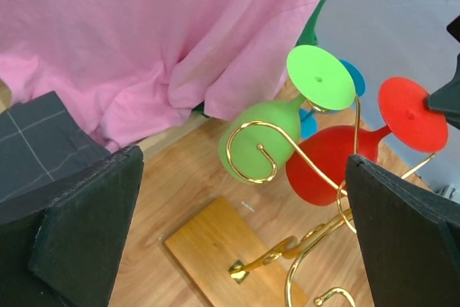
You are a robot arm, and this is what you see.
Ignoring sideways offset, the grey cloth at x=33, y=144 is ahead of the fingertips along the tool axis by 19.2cm.
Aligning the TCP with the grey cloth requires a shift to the left.
